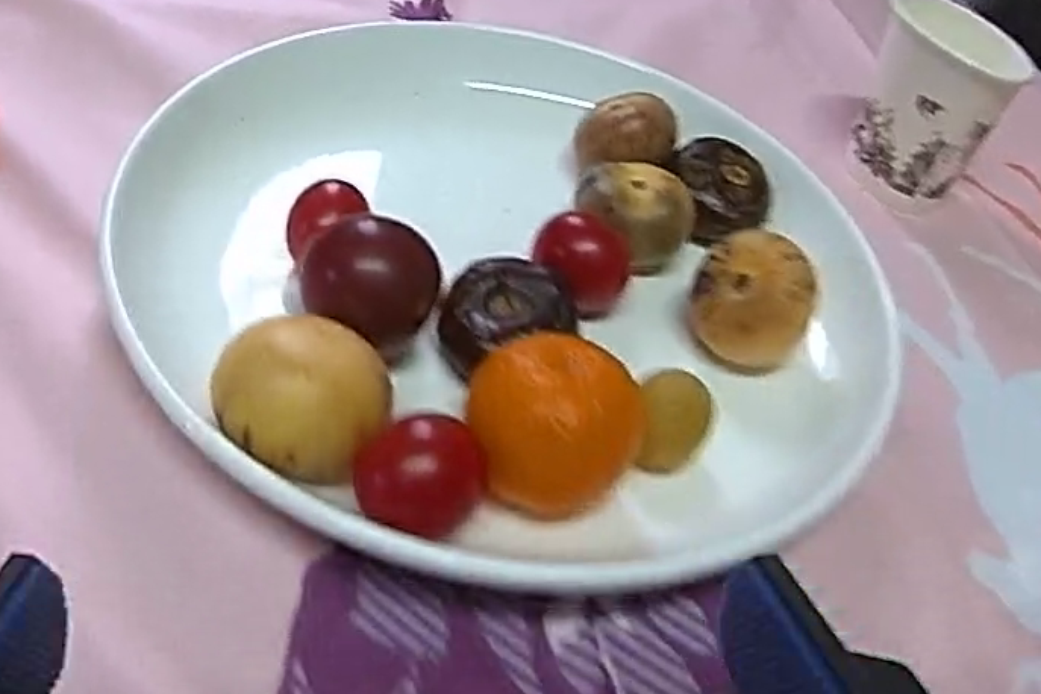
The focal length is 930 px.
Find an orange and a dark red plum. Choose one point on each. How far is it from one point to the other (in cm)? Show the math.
Orange: pixel (553, 425), depth: about 22.0 cm
Dark red plum: pixel (372, 276), depth: about 25.0 cm
Offset in the image plane: about 5.7 cm
Depth offset = 25.0 - 22.0 = 3.0 cm
Straight-line distance = sqrt(offset in the image plane^2 + depth offset^2) = sqrt(5.7^2 + 3.0^2) = 6.4 cm
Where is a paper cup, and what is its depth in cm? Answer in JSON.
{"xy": [937, 121], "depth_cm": 33.7}
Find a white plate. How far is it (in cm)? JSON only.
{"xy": [482, 76], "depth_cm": 37.0}
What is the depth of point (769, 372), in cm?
28.6
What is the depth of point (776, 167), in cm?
33.7
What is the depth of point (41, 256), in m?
0.29
